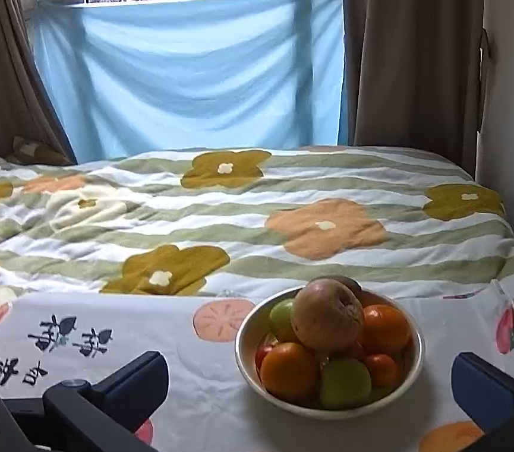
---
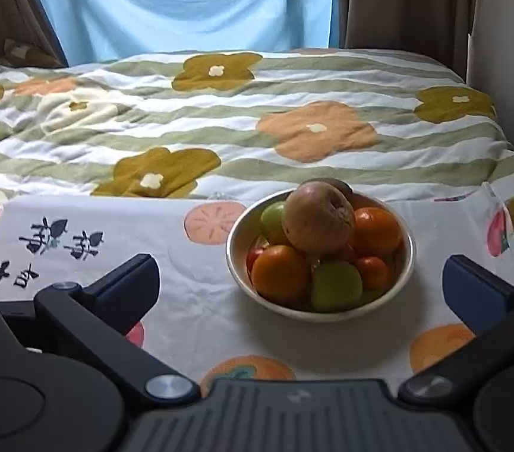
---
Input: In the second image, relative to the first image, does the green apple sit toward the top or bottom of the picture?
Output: top
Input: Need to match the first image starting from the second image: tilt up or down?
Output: up
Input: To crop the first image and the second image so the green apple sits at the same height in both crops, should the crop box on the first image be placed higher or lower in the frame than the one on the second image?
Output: lower
